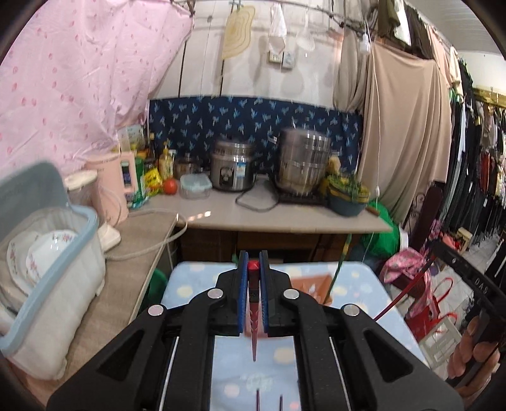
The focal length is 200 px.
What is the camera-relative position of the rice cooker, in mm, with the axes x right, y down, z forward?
[-103, -168, 954]
